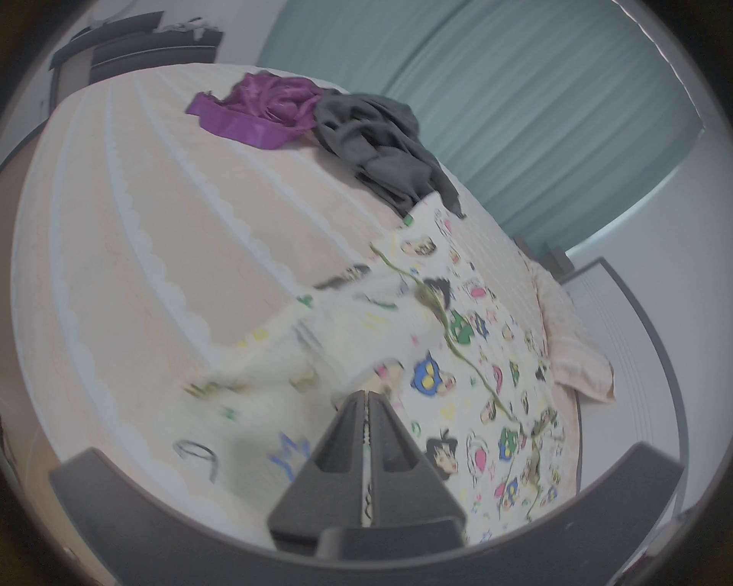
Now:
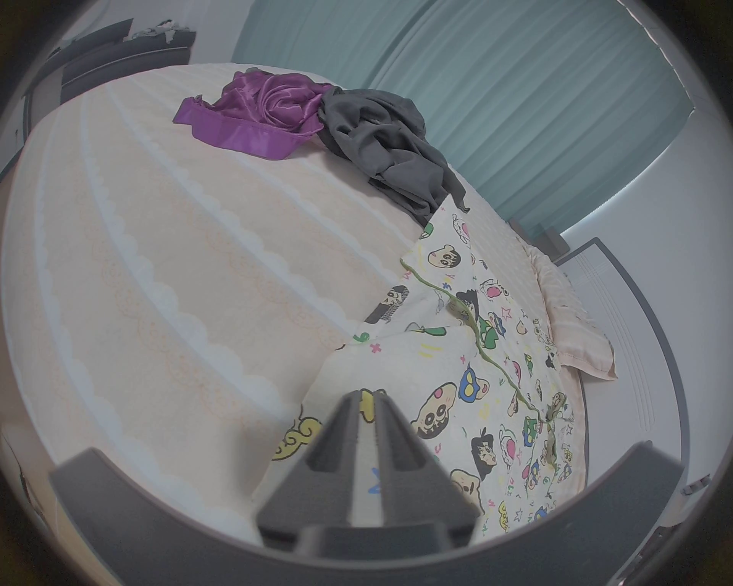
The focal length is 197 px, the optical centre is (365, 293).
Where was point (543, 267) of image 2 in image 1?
[543, 282]
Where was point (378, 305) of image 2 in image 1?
[332, 276]
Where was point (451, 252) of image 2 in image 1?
[428, 243]
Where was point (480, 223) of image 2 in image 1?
[477, 231]
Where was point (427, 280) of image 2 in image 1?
[394, 264]
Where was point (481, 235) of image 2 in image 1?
[475, 241]
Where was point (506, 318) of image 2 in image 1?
[491, 321]
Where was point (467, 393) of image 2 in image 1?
[426, 384]
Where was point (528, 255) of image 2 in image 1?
[529, 270]
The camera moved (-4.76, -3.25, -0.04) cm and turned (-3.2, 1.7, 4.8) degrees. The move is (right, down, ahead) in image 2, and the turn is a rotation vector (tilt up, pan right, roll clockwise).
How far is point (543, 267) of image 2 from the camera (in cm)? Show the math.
Same point in image 1: (543, 282)
Lens distortion: too large to triangulate
Depth by eye ≈ 69.3 cm
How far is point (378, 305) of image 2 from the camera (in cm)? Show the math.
Same point in image 1: (332, 276)
Lens distortion: small
Without the rotation = (332, 276) rotated by (3.2, -1.7, -4.8) degrees = (324, 268)
Shift in x = 324 − 378 = -54 px
Pixels from centre = 324 − 365 = -41 px
Depth = (focal length × move right − pixels from centre × move ahead) / shift = (197 × (-4.76) − (-41) × (-0.04)) / (-54) = (-937.72 − 1.64) / (-54) = -939.36 / (-54) = 17.4 cm
